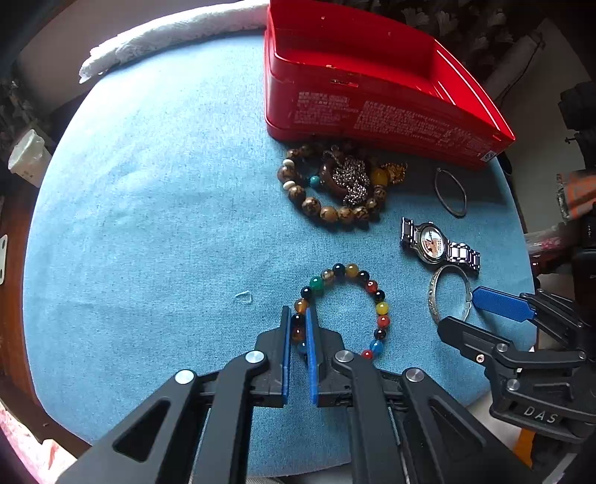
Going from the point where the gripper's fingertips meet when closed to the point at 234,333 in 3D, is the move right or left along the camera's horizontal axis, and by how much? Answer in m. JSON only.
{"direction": "left", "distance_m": 0.034}

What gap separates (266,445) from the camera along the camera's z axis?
0.100m

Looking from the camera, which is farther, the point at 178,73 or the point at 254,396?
the point at 178,73

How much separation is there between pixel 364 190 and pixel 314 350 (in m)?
0.103

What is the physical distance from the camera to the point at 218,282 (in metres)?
0.123

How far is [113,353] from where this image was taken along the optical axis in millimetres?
99

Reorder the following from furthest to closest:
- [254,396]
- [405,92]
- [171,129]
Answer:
1. [171,129]
2. [405,92]
3. [254,396]

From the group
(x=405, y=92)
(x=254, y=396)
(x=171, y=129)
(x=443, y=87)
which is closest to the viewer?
(x=254, y=396)

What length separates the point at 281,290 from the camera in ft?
0.416

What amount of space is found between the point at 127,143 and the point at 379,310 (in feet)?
0.758

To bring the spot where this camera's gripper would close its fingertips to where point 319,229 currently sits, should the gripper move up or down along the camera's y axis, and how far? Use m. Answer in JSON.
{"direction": "up", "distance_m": 0.050}

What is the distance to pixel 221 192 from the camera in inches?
5.38

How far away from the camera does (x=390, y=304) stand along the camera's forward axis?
0.439 ft

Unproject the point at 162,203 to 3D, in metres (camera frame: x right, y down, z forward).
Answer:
(-0.089, -0.033, 0.129)

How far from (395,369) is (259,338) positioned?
0.092 metres

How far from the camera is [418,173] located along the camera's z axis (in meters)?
0.167

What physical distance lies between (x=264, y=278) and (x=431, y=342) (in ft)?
0.398

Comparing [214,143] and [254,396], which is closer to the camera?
[254,396]

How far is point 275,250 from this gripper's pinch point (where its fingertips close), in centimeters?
3.8

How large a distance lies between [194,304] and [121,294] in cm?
5.3

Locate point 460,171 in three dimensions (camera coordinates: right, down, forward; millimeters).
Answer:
(169, -85, 181)

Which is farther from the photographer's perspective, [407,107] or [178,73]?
[178,73]

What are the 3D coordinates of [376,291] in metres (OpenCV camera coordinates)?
(0.048, 0.023, 0.132)

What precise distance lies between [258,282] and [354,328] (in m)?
0.062

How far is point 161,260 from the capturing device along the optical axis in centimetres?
12.0

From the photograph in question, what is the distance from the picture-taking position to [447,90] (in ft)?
0.673

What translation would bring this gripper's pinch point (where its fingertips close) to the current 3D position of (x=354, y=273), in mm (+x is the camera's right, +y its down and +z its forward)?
(34, -23, 3)
